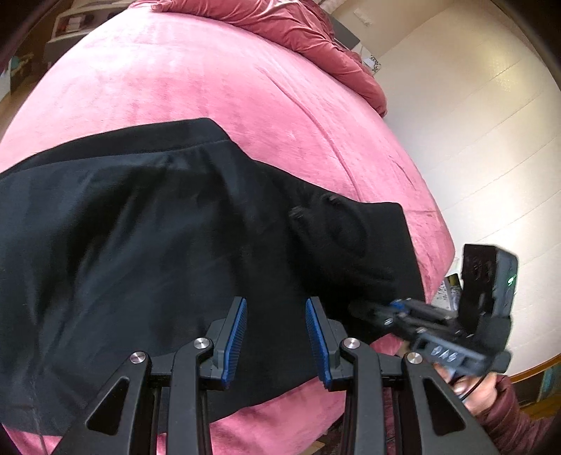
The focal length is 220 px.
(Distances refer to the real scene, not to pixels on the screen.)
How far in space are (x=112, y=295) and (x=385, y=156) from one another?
78.1 centimetres

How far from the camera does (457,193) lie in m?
1.332

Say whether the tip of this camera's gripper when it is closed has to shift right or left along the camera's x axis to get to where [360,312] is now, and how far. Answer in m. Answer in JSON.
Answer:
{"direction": "right", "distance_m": 0.084}

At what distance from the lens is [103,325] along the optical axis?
0.088 meters

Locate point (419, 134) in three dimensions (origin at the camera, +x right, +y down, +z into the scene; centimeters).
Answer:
(137.4, -105.2, 151.0)

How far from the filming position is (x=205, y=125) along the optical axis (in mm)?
181

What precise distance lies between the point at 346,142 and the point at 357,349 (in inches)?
18.68

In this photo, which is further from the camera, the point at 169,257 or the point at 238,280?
the point at 238,280

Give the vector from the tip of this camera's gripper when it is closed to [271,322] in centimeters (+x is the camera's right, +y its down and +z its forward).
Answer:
(-0.3, 2.6, 2.9)

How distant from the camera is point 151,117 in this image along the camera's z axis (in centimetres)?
17.4

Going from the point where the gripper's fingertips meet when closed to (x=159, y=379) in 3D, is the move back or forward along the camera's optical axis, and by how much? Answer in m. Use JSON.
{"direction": "back", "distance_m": 0.071}

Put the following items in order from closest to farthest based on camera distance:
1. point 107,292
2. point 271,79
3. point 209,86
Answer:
point 107,292 < point 209,86 < point 271,79

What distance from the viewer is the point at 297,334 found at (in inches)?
6.73

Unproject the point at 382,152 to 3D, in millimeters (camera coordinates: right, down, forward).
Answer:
(362, -313, 619)

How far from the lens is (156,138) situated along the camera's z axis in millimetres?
146

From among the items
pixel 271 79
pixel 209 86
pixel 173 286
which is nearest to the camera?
pixel 173 286

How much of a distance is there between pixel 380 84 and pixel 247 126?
8.118 feet

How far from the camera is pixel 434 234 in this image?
2.272 feet

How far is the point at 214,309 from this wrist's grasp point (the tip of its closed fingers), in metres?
0.043

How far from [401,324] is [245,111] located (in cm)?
32.5

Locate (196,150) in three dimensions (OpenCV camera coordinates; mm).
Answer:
(-69, -83, 168)

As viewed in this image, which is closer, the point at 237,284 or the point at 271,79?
the point at 237,284

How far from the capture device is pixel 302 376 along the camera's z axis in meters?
0.161

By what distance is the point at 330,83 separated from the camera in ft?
2.414

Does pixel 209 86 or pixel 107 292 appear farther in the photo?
pixel 209 86

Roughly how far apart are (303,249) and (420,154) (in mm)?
2077

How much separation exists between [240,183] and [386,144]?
2.798 ft
